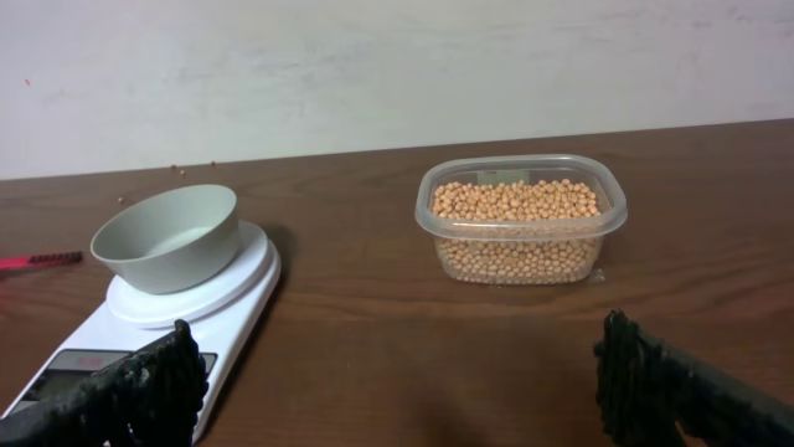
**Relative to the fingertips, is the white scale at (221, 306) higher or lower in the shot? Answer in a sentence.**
In the shot, the white scale at (221, 306) appears higher than the fingertips.

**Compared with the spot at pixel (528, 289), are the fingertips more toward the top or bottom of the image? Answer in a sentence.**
The fingertips are nearer the bottom of the image than the spot at pixel (528, 289).

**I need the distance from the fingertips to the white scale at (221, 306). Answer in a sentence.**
Right now, the white scale is 26.9 centimetres from the gripper tips.

